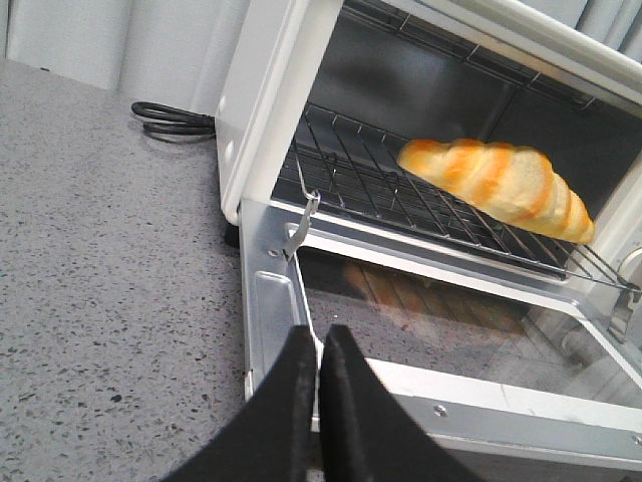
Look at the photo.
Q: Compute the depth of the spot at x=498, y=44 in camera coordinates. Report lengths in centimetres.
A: 30.9 cm.
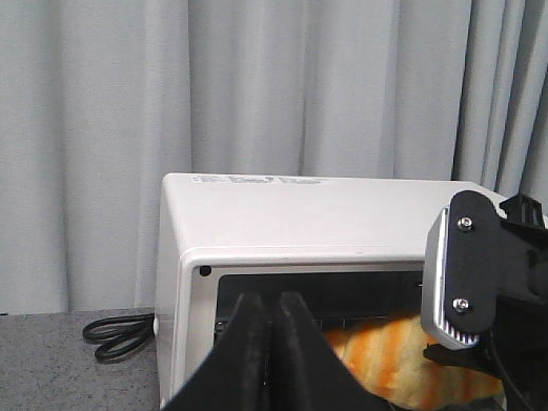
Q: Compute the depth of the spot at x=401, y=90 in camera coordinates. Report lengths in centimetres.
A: 70.8 cm.
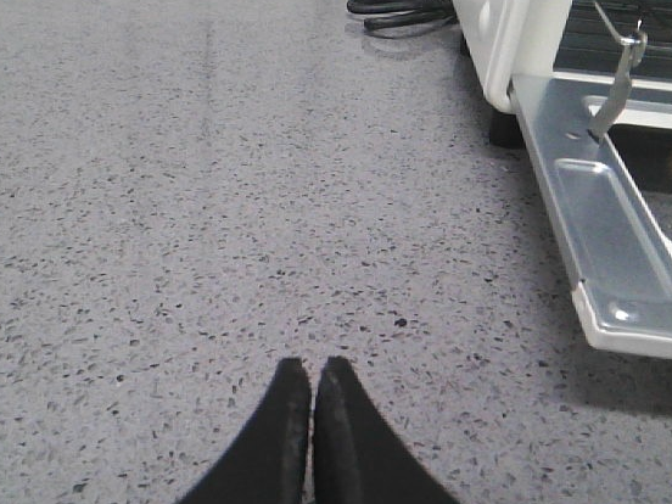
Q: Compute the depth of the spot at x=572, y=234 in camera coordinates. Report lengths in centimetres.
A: 18.2 cm.
